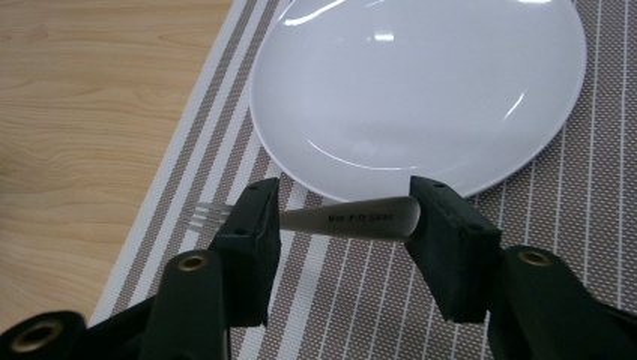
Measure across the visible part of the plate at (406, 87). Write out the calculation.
Real span ≈ 18.9 cm
Edges: (251, 100), (576, 100)
Span in pixels = 576 − 251 = 325 px
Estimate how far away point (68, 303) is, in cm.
23.4
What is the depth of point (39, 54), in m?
0.364
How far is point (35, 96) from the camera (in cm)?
33.8
